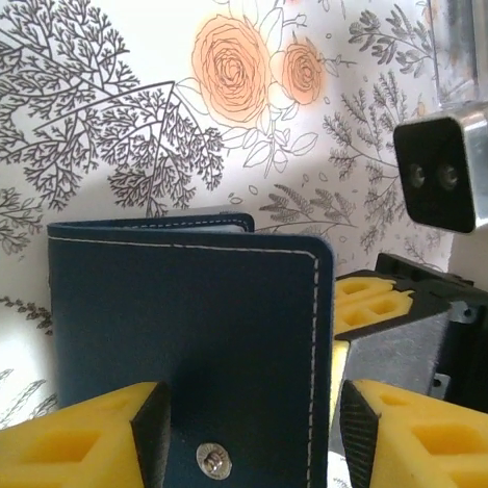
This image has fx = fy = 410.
[request] How far up or down in the gripper frame must the TCP shift to be aligned with the snap @ <213, 462>? Reply in plain English.
[reply] It's 16 millimeters down.
[request] With respect to the gripper, is the snap @ <213, 462> located on the left or on the right? Reply in plain English.
[reply] I'm going with left.
